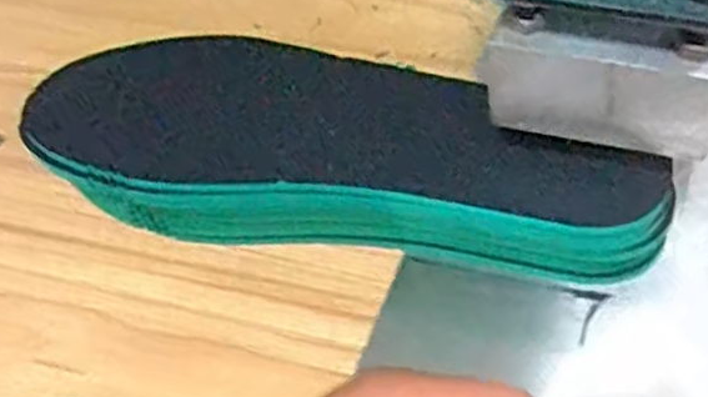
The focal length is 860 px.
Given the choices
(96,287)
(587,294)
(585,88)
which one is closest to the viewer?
(585,88)

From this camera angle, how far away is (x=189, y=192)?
0.365 metres

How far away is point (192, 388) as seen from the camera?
13.80 inches

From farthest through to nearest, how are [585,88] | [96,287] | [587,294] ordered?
[96,287] → [587,294] → [585,88]

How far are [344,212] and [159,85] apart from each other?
0.107m

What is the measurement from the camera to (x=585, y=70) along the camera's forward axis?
0.284 metres

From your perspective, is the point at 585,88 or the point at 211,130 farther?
the point at 211,130

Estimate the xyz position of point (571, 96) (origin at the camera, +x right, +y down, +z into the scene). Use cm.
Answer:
(7.6, -3.6, 29.6)

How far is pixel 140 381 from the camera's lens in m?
0.357

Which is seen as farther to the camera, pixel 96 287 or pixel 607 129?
pixel 96 287

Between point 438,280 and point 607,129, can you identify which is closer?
point 607,129

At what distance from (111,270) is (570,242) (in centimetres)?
20.5

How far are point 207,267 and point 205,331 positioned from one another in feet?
0.110

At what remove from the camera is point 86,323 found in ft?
1.254

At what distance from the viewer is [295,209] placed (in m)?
0.368

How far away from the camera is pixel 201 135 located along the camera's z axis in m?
0.400

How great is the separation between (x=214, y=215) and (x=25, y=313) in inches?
3.70

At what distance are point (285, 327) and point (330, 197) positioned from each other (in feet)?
0.190

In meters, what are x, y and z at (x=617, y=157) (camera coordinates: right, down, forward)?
(0.100, -0.016, 0.321)

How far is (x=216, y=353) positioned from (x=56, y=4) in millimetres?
306

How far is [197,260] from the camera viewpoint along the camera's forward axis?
394 mm

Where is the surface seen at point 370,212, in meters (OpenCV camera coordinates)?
(0.007, 0.006, 0.353)

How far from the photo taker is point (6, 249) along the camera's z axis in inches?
16.53
